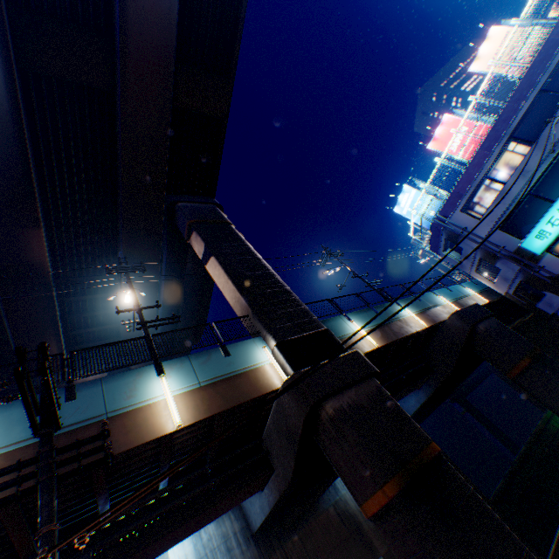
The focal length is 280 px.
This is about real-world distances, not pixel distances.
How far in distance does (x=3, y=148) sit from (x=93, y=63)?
613 cm

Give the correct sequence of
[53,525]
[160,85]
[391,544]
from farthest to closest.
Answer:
1. [160,85]
2. [391,544]
3. [53,525]

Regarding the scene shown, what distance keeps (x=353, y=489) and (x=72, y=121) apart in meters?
21.7

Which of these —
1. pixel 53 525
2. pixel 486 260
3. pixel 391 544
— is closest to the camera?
pixel 53 525

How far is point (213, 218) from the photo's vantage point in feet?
64.2

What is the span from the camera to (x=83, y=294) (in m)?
21.6

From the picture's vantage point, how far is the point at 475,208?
21.4m

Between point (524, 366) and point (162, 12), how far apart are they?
26.8 m

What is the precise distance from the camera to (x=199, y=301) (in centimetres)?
2583

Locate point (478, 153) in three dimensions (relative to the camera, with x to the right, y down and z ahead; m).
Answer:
(14.54, -9.24, 20.45)

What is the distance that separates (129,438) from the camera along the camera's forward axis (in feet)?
25.7

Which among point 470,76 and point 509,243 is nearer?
point 509,243

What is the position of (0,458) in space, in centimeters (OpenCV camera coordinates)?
(-671, 430, 672)

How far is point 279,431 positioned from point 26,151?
1797 cm

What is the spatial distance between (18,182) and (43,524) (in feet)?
55.8

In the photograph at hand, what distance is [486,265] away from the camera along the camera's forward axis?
2245 cm

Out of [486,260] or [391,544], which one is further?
[486,260]

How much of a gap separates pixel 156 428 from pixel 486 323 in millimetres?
19979

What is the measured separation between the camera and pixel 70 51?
13.7 metres

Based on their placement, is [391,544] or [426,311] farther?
[426,311]

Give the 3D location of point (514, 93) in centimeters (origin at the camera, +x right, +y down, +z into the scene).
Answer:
(1558, -1234, 1850)

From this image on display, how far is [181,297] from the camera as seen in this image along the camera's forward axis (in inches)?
950

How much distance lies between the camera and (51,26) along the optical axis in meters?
12.9
